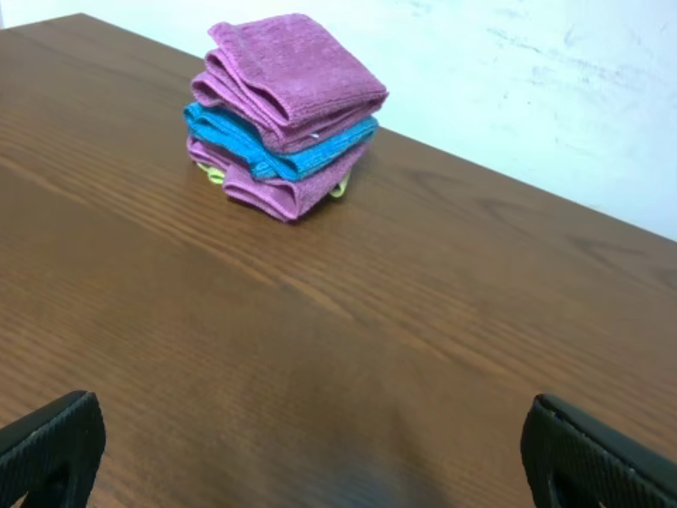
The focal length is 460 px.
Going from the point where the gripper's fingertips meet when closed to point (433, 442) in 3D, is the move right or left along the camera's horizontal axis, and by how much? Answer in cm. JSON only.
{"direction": "right", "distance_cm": 6.3}

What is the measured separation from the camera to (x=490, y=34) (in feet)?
1.79

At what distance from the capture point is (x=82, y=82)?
486 millimetres

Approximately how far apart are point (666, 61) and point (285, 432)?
559 millimetres

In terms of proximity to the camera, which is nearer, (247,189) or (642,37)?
(247,189)

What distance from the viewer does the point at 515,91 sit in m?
0.57

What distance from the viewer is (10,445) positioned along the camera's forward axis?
0.07m

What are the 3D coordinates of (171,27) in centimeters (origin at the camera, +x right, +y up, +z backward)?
(-24.0, 32.4, -63.9)

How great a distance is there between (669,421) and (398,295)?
0.705 feet

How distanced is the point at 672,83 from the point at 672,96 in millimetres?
14

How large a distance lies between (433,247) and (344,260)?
9.8cm

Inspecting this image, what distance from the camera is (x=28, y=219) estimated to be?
313 mm

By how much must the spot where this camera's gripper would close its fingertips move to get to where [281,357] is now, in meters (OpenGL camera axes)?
(-0.030, -0.032, -0.194)

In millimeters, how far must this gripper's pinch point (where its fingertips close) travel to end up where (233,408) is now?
175

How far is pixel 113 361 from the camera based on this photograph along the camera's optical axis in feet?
0.83

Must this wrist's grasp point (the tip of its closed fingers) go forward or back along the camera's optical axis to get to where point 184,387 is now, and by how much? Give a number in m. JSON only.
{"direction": "forward", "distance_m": 0.159}

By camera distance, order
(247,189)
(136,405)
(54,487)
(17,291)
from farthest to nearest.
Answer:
(247,189) → (17,291) → (136,405) → (54,487)

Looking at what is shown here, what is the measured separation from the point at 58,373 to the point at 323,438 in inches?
5.89

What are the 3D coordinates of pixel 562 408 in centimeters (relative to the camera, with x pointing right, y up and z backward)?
(4.1, -2.9, -8.7)

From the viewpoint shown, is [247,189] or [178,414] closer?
[178,414]

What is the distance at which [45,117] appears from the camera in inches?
16.36

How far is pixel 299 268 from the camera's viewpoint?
357 mm

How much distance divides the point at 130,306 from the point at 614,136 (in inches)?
22.36

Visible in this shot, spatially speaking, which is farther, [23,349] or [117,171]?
[117,171]

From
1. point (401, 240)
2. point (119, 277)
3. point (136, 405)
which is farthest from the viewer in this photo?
point (401, 240)

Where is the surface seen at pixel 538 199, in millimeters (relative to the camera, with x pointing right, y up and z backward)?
(244, 67, -578)

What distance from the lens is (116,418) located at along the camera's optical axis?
0.753 feet
